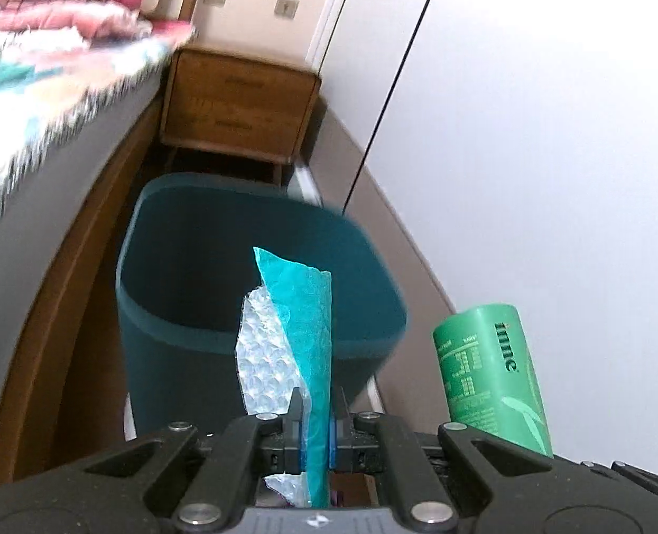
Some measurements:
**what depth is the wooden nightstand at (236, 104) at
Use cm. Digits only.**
117.2

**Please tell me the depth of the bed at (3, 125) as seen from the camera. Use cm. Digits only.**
31.0

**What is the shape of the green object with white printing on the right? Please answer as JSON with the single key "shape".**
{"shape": "cylindrical"}

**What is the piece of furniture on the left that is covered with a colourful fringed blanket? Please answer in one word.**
Bed

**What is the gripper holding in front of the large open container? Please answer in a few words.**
A teal bubble-wrap piece

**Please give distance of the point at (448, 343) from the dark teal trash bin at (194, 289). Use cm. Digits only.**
32.2

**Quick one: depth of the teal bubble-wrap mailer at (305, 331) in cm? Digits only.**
12.7

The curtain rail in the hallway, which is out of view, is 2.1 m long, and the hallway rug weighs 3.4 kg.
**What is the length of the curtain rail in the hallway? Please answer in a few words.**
2.1 m

